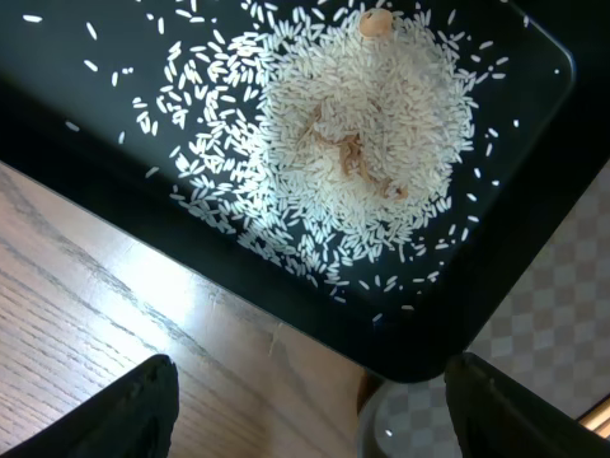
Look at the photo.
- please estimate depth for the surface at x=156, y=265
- around 8.1 inches
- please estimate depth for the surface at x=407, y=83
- around 7.5 inches
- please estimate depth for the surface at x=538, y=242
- around 7.3 inches
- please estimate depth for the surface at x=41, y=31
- around 6.9 inches
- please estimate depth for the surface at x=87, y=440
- around 2.5 inches
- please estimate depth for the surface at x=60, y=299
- around 8.1 inches
